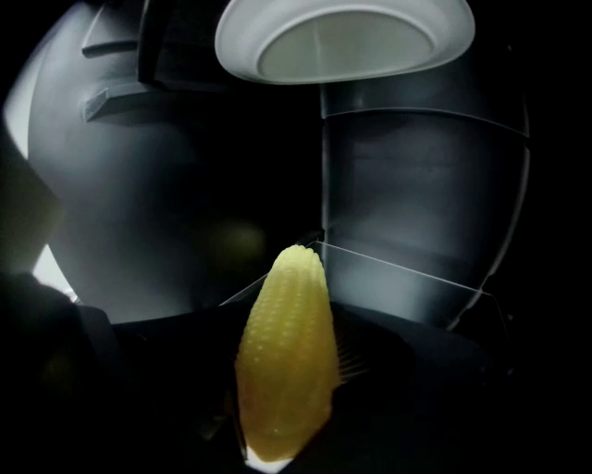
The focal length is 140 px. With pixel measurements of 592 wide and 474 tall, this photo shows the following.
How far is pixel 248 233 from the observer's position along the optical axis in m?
0.154

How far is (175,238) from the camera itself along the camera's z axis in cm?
9.7

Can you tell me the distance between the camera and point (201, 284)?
0.400 feet

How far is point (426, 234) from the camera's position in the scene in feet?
0.525

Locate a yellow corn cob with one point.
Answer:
(286, 361)

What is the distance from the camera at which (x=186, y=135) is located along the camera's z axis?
0.079 metres

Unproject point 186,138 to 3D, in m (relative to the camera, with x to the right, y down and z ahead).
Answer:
(-0.087, -0.077, 0.080)

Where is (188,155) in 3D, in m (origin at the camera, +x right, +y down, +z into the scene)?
(-0.087, -0.064, 0.087)

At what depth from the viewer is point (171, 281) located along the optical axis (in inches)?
3.87

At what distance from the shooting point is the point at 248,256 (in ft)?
0.528

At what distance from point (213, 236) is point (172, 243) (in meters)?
0.038

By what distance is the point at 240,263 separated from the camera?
15.4cm
